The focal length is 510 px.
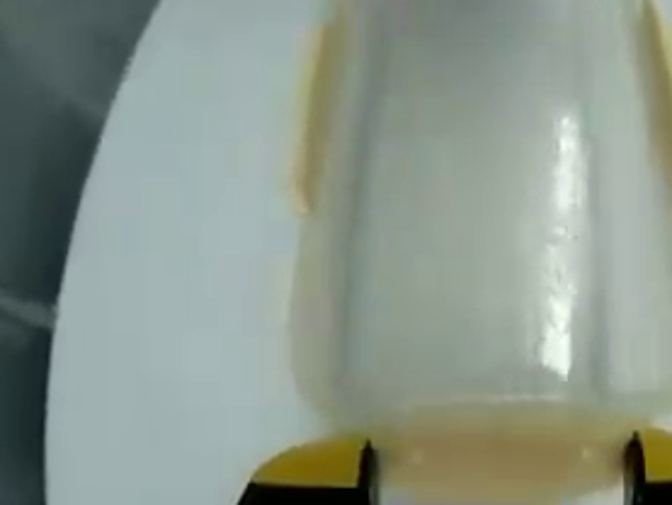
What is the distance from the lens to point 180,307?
22.9 cm

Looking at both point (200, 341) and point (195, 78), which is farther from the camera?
point (195, 78)

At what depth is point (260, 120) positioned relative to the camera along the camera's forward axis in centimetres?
24.7

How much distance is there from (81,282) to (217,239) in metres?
0.08

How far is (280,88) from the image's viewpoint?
0.25m

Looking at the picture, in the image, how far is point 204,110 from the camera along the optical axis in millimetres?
256

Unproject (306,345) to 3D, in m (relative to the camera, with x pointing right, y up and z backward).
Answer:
(-0.013, -0.038, -0.209)

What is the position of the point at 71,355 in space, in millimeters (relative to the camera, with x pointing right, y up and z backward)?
(-139, -54, -235)

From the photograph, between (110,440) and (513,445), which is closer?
(513,445)

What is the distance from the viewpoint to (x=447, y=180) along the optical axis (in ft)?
0.60

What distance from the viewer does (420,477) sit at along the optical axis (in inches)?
4.42

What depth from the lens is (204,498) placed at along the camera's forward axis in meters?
0.20

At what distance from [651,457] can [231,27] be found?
0.28 meters

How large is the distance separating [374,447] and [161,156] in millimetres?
195

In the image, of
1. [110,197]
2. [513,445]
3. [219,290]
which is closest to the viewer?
[513,445]

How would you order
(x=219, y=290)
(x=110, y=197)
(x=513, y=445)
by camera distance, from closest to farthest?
(x=513, y=445) < (x=219, y=290) < (x=110, y=197)

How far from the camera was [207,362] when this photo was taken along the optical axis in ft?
0.72

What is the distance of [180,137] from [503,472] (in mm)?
217

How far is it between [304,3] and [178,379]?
203mm

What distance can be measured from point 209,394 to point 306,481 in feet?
0.43

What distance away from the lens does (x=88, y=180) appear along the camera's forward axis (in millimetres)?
261

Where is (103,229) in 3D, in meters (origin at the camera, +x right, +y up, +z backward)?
(-0.123, 0.008, -0.249)
